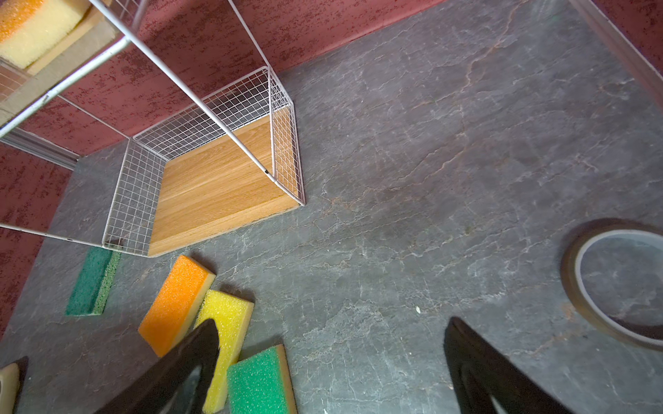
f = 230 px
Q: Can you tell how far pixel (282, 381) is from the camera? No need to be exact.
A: 0.25 m.
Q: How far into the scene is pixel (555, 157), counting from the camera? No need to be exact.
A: 0.25 m.
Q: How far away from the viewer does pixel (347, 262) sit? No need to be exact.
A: 0.29 m.
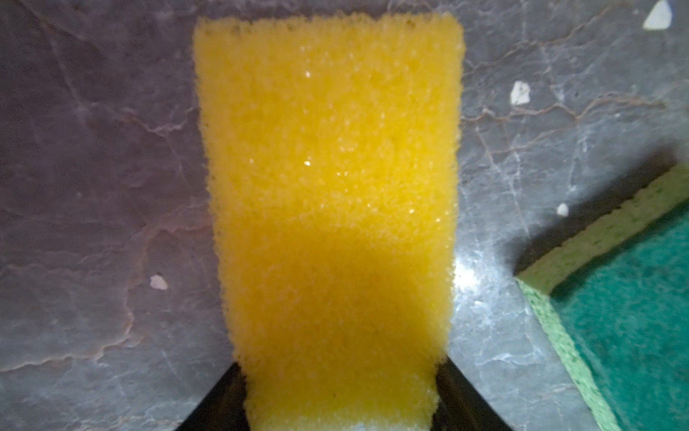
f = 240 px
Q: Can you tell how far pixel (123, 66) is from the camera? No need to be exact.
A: 0.08 m.
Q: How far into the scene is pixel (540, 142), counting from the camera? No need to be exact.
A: 0.09 m.
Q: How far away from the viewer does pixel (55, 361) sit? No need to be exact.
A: 0.10 m.
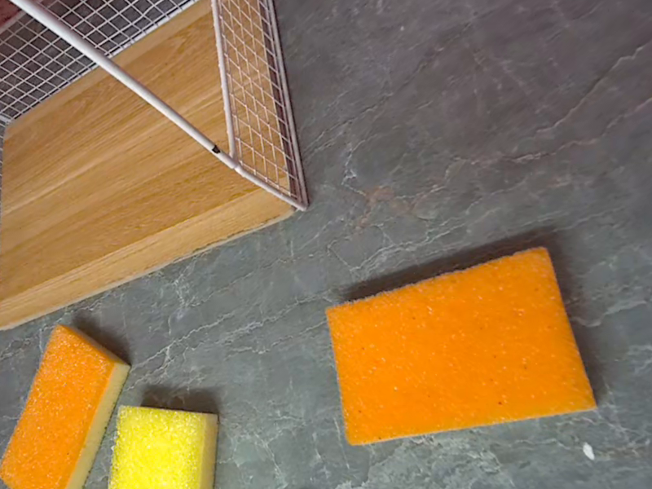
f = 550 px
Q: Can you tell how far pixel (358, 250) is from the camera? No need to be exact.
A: 0.33 m.
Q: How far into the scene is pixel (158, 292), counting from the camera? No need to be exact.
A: 0.39 m.
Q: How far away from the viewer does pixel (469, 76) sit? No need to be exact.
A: 0.33 m.
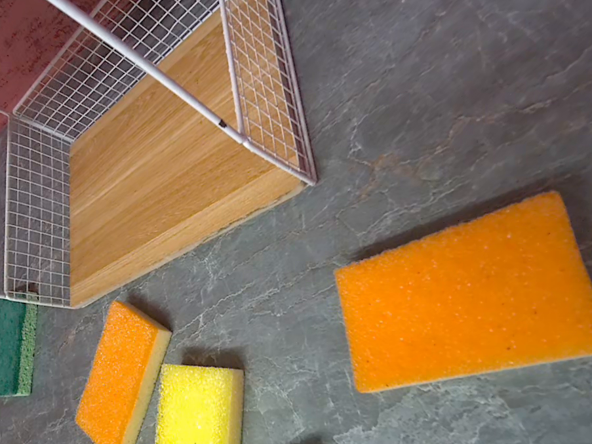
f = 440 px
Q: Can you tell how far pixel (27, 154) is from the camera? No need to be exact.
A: 0.58 m.
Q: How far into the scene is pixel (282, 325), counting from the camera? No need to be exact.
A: 0.30 m.
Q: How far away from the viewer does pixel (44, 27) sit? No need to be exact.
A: 0.56 m.
